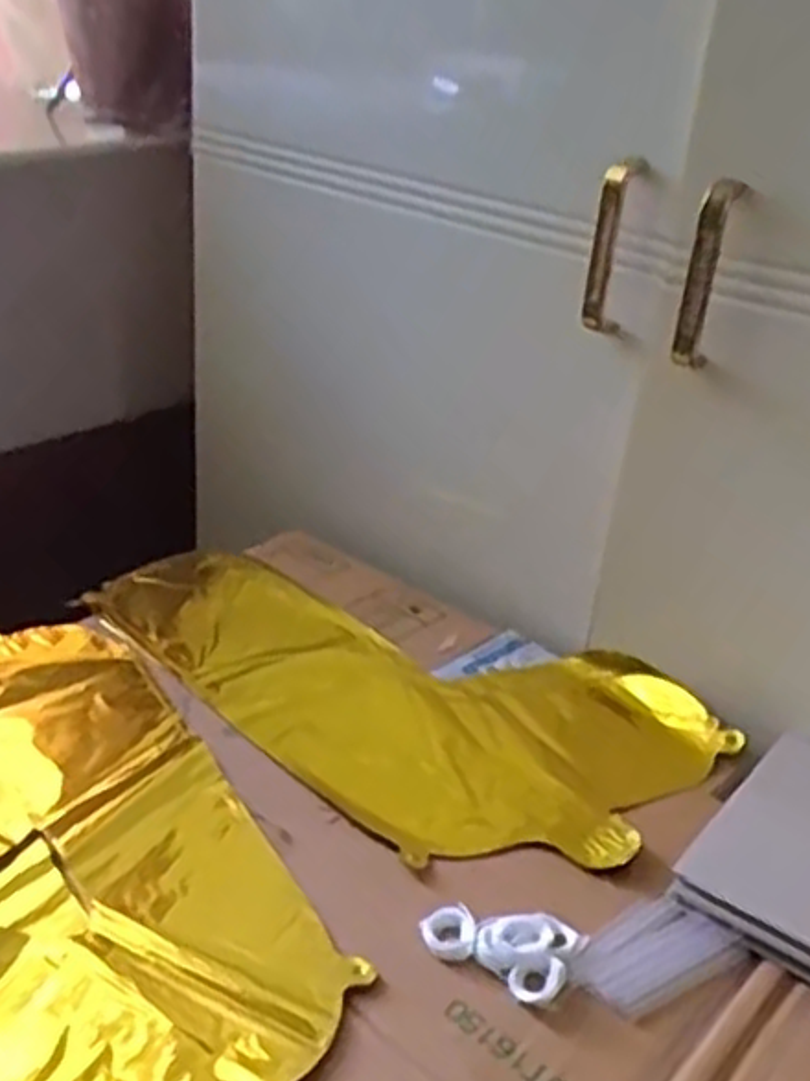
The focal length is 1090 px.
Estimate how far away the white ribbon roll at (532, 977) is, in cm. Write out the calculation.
Opposite edges: (505, 979), (567, 979)
True size: about 2.8 cm
Size in pixels = 567 - 505 = 62 px
Distance from the camera = focal length * true size / size in pixels = 1090 * 2.8 / 62 = 49.2 cm
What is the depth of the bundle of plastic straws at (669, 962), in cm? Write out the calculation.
Opposite edges: (586, 990), (713, 919)
True size: about 7.1 cm
Size in pixels = sqrt((713 - 586)^2 + (990 - 919)^2) = 145 px
Distance from the camera = focal length * true size / size in pixels = 1090 * 7.1 / 145 = 53.4 cm
